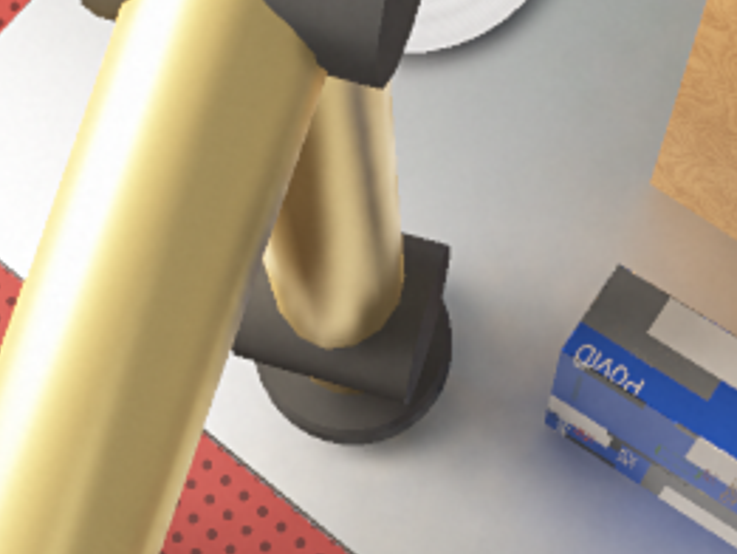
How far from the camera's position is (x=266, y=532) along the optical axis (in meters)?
2.03

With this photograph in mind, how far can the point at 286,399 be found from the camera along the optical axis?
1.18 metres

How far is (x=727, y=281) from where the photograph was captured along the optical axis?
1.22m

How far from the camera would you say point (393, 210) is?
2.986 feet

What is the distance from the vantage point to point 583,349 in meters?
1.00

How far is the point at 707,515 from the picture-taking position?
1143 millimetres

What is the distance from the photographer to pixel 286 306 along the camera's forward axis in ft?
3.33

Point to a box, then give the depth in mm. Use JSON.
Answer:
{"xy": [704, 419], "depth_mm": 985}

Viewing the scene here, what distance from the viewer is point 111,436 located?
0.60 meters
